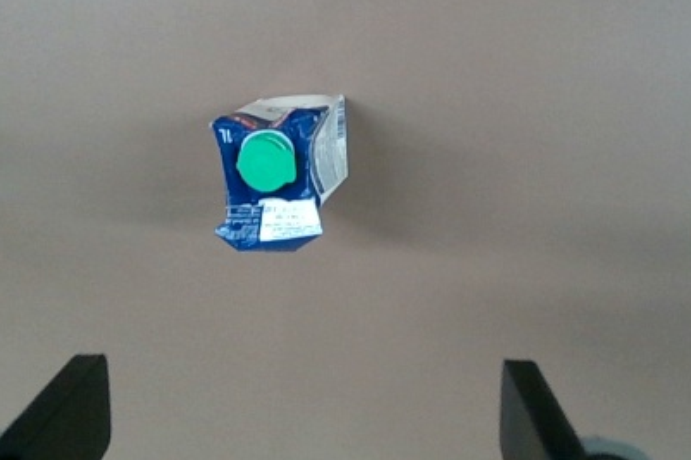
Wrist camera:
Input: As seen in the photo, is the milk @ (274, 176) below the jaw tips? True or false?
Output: False.
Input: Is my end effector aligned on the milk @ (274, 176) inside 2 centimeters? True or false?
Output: false
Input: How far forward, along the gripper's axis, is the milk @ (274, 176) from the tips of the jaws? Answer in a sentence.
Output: To be level with the milk @ (274, 176), the gripper must still advance 21.0 centimeters.
